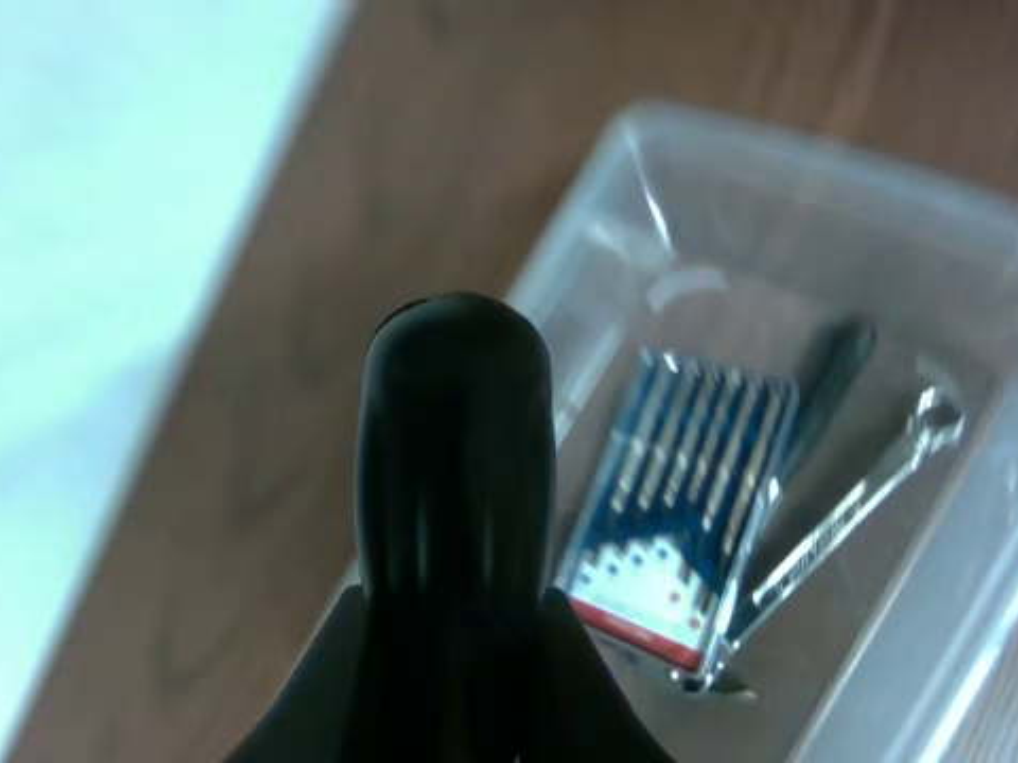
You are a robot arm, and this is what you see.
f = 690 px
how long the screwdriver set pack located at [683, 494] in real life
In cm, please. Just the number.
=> 13.6
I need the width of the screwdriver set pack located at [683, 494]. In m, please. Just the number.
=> 0.072
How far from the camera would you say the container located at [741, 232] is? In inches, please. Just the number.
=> 11.6
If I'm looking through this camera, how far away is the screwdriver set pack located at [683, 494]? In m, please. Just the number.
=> 0.308
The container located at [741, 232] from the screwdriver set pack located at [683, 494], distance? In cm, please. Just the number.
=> 11.8
